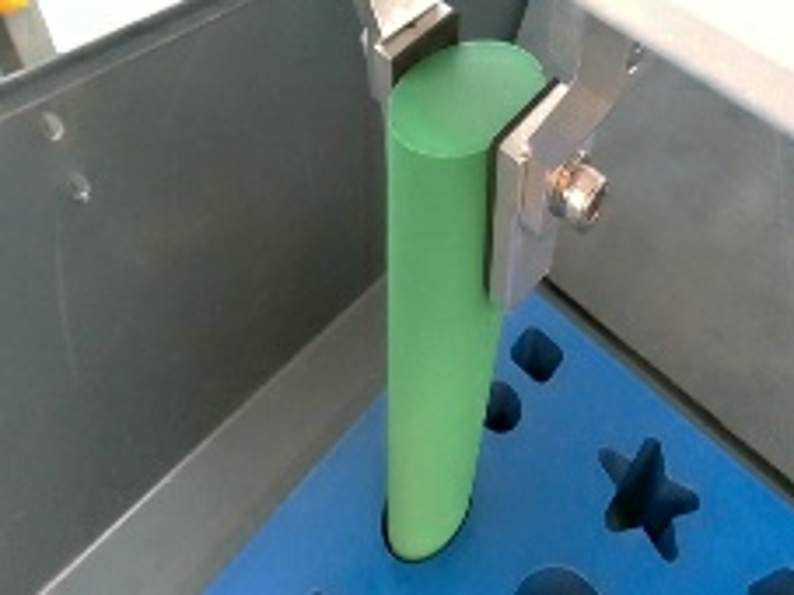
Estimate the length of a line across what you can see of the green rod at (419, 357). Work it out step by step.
True size ≈ 14.7 cm
Edge pixels: (388, 537), (475, 44)
Size in pixels = √((475 - 388)² + (537 - 44)²) = 501 px
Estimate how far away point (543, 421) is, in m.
0.253
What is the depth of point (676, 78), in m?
0.322
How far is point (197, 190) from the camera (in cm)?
24.8
